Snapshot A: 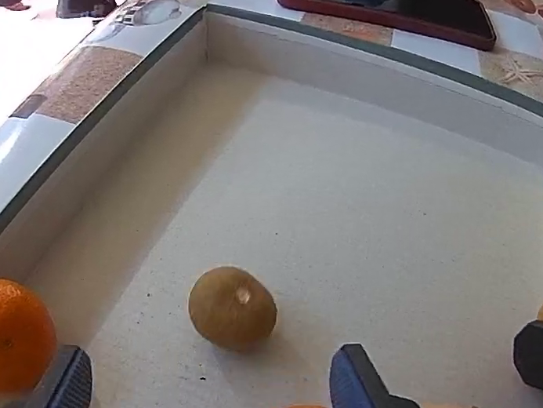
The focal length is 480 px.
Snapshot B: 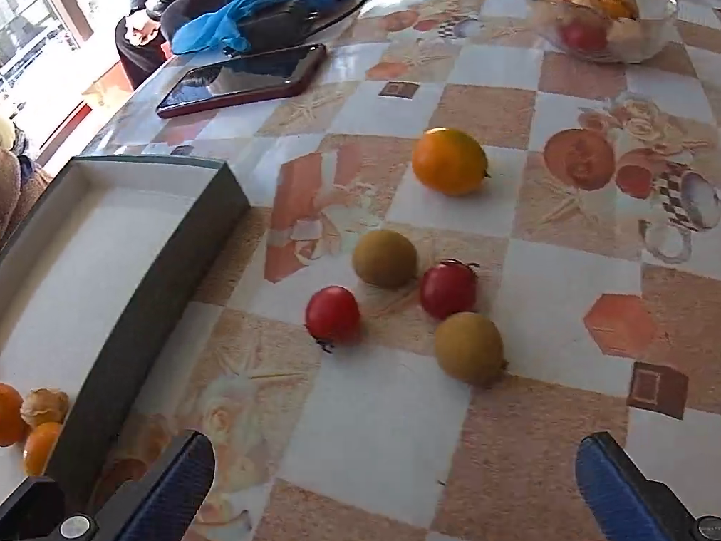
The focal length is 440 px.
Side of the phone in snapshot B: left.
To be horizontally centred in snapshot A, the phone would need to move left.
